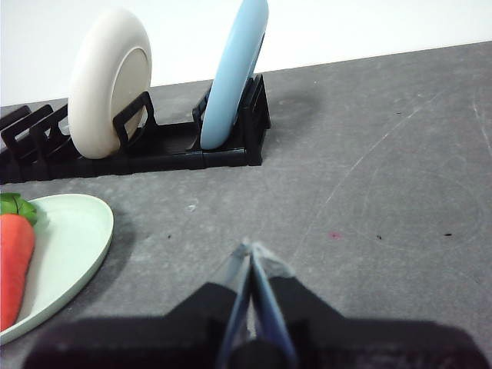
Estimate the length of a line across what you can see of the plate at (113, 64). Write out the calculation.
True size ≈ 16.9 cm
Opposite edges: (75, 146), (138, 19)
Size in pixels = √((138 − 75)² + (146 − 19)²) = 142 px
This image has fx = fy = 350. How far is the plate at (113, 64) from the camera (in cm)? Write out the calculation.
Depth = focal length × true size ÷ size in pixels = 350 × 16.9 ÷ 142 = 41.7 cm
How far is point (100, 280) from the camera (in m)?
0.309
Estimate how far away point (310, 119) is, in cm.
51.0
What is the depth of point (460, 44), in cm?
66.7
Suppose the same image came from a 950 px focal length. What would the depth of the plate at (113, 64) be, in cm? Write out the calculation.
Depth = focal length × true size ÷ size in pixels = 950 × 16.9 ÷ 142 = 113.1 cm
